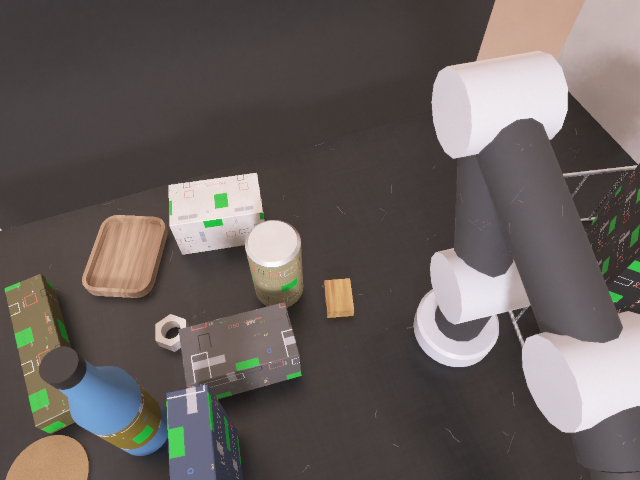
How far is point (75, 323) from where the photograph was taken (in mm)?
659

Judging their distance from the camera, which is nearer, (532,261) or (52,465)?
(532,261)

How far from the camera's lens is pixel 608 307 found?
15.28 inches

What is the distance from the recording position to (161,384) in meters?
0.615

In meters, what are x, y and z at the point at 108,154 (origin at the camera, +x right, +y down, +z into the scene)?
(-0.428, -0.173, 1.004)

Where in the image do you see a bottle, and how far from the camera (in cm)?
(107, 402), 44.3 cm

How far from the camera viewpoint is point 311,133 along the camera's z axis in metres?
1.170

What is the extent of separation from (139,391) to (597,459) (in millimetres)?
406

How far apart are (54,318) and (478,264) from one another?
20.23 inches

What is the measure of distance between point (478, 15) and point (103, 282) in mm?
917

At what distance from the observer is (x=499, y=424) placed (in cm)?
59.1

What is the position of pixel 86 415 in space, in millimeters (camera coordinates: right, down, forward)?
(-207, 156, 441)

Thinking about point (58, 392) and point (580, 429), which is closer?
point (580, 429)

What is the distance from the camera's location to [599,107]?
2.788 feet

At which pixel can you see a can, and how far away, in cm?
(275,262), 56.9 cm

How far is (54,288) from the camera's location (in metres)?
0.685

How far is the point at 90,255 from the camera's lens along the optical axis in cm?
69.7

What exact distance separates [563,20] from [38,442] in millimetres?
2543
